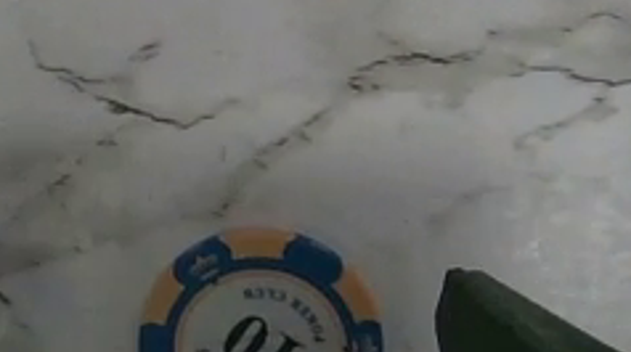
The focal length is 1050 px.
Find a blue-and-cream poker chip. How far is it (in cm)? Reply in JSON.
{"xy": [263, 334], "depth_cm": 17.1}
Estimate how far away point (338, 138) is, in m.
0.164
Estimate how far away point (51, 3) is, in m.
0.163
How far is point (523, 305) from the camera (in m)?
0.126
